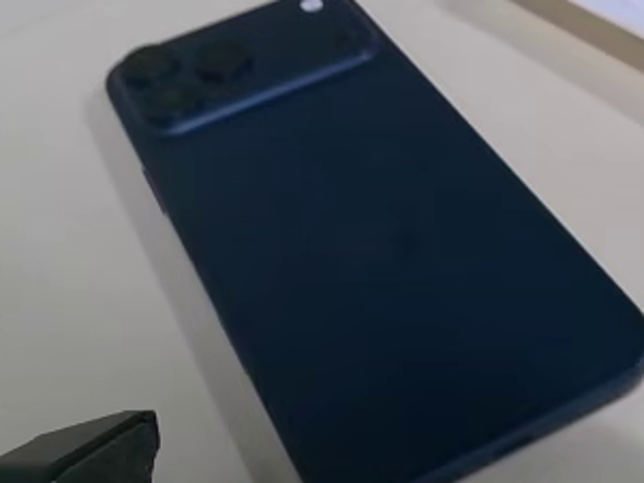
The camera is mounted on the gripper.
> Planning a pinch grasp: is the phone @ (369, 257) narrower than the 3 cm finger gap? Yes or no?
No.
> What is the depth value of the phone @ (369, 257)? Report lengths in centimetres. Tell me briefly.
From the viewpoint of this photo, the phone @ (369, 257) is 17.7 cm away.
